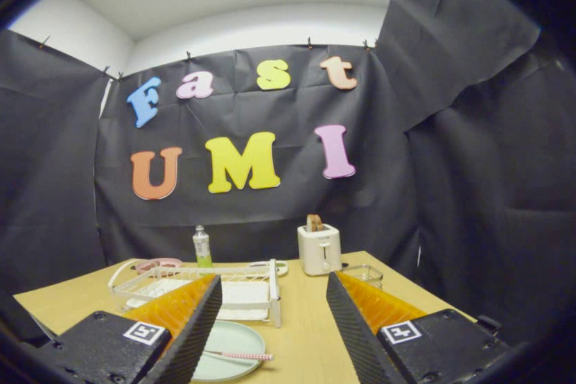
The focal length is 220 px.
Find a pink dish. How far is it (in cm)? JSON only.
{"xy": [162, 262], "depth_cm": 82.3}
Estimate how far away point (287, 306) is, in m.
0.455
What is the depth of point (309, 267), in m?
0.671
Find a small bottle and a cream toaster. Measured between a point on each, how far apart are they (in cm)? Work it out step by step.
Small bottle: pixel (202, 247), depth ≈ 75.0 cm
Cream toaster: pixel (319, 249), depth ≈ 67.4 cm
Gap across the image ≈ 40.1 cm
Depth gap = 75.0 − 67.4 = 7.6 cm
Straight-line distance = √(gap across the image² + depth gap²) = √(40.1² + 7.6²) = 40.8 cm
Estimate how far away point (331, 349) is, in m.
0.252
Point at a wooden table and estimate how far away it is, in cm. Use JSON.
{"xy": [305, 342], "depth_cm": 28.6}
